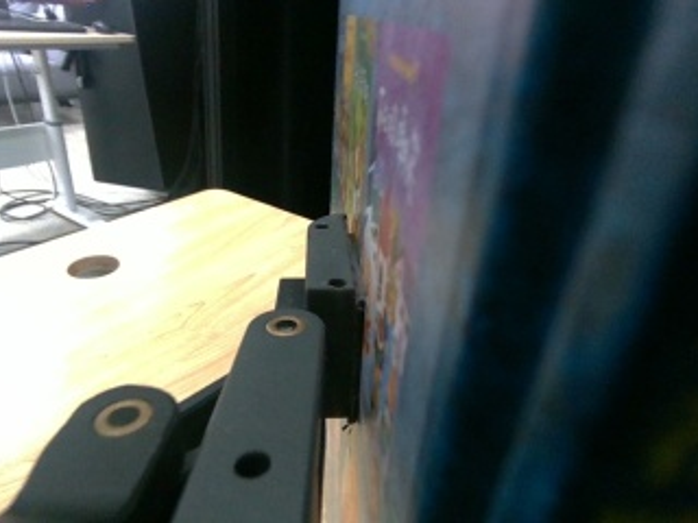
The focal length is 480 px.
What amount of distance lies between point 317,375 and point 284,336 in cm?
1.1

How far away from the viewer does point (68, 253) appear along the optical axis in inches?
19.53

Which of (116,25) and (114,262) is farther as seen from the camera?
(116,25)

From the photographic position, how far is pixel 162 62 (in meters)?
1.59

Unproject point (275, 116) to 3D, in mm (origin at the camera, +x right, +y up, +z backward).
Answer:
(-241, 478, -1556)

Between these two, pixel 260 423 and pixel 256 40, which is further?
pixel 256 40

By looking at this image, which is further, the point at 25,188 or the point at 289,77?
the point at 25,188

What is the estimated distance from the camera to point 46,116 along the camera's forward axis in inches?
69.09

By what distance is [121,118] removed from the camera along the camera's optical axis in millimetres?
1765

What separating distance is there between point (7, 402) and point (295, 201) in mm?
1420

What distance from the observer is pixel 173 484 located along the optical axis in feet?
0.20

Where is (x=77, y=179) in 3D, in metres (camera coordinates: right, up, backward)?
(-1.264, 0.381, -2.170)

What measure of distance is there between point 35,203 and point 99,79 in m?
0.62

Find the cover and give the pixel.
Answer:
[446, 271]

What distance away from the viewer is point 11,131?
167.3 centimetres

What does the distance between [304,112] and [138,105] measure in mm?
628

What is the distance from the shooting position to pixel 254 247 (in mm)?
542

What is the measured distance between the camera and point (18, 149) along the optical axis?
1708 mm
